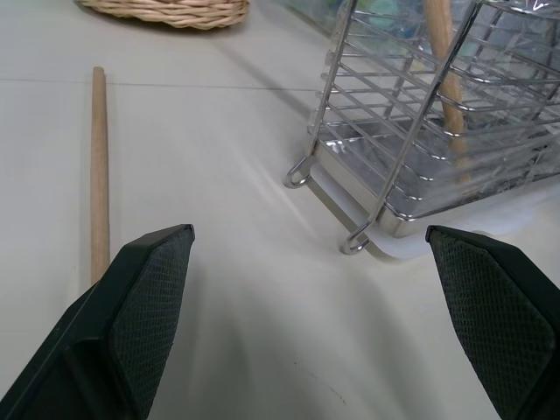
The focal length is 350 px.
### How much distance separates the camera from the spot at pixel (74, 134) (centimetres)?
19 cm or so.

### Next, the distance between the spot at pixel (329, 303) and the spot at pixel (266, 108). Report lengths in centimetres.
Estimated: 17 cm.

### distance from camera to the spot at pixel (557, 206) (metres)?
Around 0.25 m.

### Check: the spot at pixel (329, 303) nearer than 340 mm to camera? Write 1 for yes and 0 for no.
1

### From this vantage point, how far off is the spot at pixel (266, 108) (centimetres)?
It's roughly 27 cm from the lens.

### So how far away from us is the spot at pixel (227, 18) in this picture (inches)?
Approximately 15 in.

